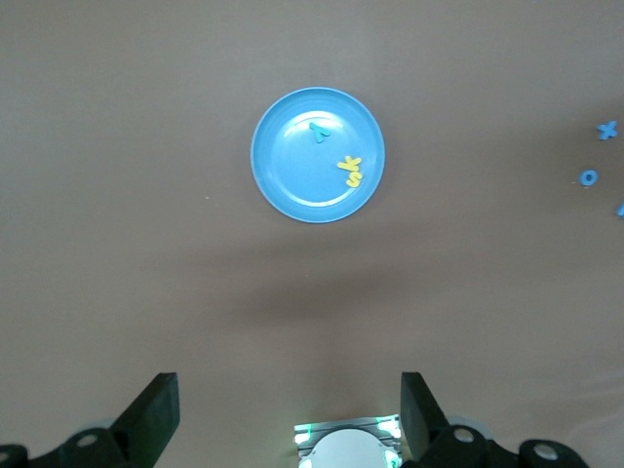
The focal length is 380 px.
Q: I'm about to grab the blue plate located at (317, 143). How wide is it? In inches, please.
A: 7.8 in.
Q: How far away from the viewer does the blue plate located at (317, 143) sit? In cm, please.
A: 57.3 cm.
